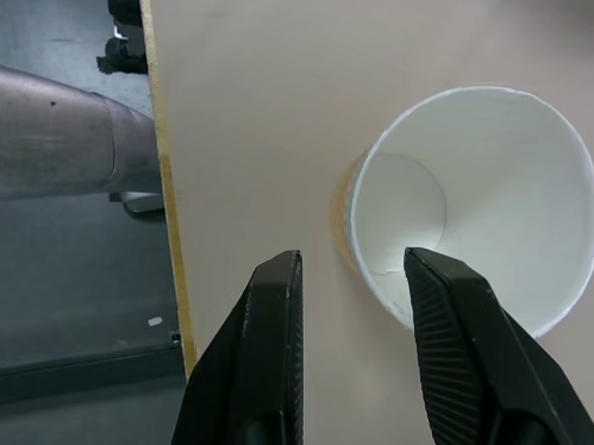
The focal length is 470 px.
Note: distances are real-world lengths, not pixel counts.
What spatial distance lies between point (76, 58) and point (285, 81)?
92.9cm

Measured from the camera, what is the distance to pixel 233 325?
7.4 centimetres

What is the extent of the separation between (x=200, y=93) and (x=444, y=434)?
159 mm

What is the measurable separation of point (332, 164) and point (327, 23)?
6.1 centimetres

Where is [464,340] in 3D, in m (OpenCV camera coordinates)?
(0.024, 0.017, 0.068)

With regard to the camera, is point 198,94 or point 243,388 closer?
point 243,388

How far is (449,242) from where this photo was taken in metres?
0.199

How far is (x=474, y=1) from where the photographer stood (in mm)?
209

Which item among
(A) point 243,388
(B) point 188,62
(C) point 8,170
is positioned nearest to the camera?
(A) point 243,388

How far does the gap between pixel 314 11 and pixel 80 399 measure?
88.8 cm

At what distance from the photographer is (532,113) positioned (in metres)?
0.136

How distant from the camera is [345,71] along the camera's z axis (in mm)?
201

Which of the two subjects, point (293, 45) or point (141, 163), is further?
point (141, 163)

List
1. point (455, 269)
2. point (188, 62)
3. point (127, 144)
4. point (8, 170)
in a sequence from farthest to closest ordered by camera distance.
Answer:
point (127, 144), point (8, 170), point (188, 62), point (455, 269)

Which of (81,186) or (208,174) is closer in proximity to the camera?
(208,174)

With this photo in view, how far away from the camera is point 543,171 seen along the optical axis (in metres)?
0.147

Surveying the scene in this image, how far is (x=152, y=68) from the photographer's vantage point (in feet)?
0.620

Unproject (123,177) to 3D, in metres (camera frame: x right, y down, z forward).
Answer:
(-0.152, -0.039, 0.412)

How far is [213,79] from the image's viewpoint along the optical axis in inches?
7.59

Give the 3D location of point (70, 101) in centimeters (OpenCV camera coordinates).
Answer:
(-16.7, -8.9, 34.5)

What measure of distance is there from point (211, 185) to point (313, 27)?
0.080 meters

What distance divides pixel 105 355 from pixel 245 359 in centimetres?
91.8

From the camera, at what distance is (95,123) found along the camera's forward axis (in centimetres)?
36.4
